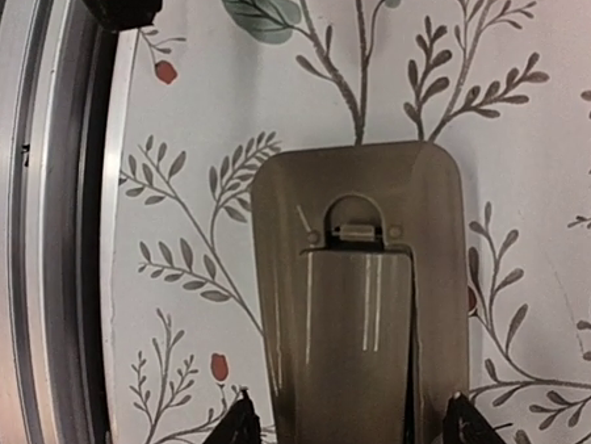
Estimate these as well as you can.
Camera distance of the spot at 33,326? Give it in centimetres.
14.0

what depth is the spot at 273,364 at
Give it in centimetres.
10.2

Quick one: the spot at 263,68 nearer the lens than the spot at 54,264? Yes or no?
Yes.

